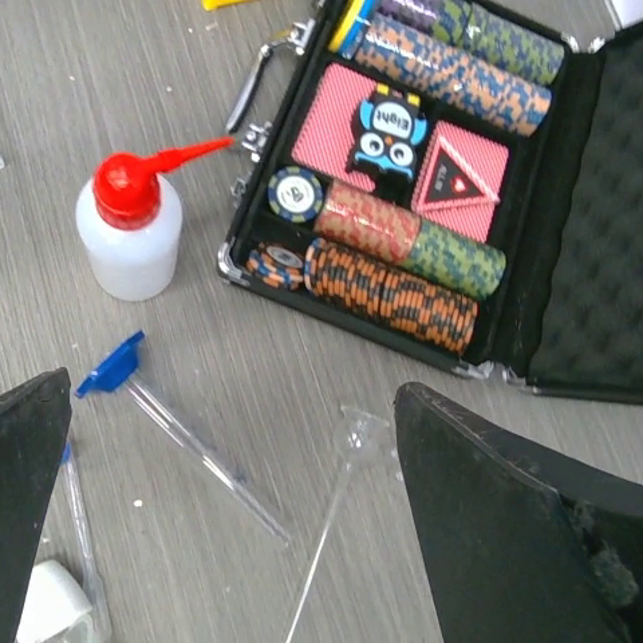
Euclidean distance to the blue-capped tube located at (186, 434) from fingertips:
26 cm
